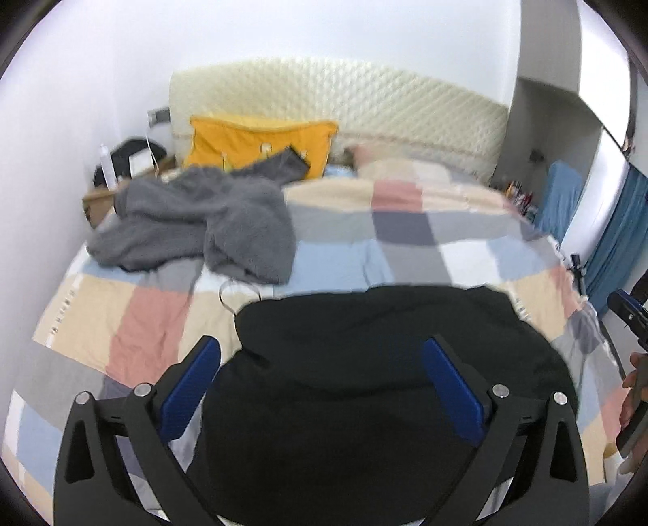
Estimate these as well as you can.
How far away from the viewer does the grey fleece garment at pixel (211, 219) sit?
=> about 534 millimetres
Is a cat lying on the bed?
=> No, there is no cat on the bed.
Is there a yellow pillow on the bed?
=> Yes, near the headboard
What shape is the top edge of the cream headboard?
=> A gentle curve
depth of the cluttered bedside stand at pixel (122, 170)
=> about 883 millimetres
